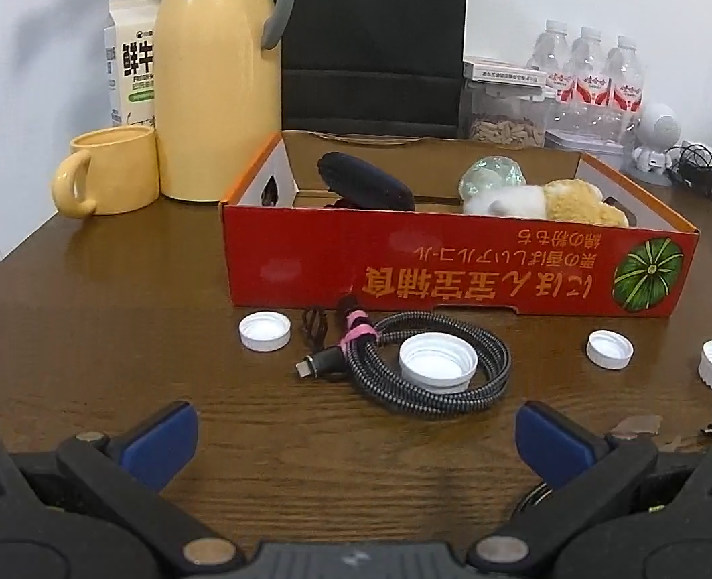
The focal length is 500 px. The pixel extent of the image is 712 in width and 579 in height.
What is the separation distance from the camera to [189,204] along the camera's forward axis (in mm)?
501

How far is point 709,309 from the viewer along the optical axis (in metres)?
0.343

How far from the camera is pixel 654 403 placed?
24.7 cm

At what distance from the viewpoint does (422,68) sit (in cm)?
58.0

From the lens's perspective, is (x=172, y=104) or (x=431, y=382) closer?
(x=431, y=382)

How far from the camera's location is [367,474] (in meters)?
0.209

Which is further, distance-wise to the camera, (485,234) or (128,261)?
(128,261)

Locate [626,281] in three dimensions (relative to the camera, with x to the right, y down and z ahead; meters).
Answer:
(0.188, -0.005, 0.312)

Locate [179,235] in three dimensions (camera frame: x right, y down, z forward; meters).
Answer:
(-0.158, -0.048, 0.428)

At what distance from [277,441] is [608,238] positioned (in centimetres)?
23.6

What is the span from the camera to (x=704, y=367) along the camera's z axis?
0.259m

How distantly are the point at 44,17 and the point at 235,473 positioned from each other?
0.797m

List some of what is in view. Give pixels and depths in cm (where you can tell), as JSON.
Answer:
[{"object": "mug", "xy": [110, 170], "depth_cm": 45.1}, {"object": "dark blue pouch", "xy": [368, 183], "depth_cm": 33.2}, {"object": "yellow jug", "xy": [220, 83], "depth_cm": 44.7}, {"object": "black bag", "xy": [374, 36], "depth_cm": 56.5}, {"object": "red cardboard box", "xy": [461, 271], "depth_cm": 30.8}, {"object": "coiled braided cable", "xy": [492, 365]}]

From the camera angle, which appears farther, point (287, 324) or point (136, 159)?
point (136, 159)

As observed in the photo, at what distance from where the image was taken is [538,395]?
0.842 feet

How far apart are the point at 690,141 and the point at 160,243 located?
877 millimetres

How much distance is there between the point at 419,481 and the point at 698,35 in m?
0.891

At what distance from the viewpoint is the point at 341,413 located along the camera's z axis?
242 millimetres
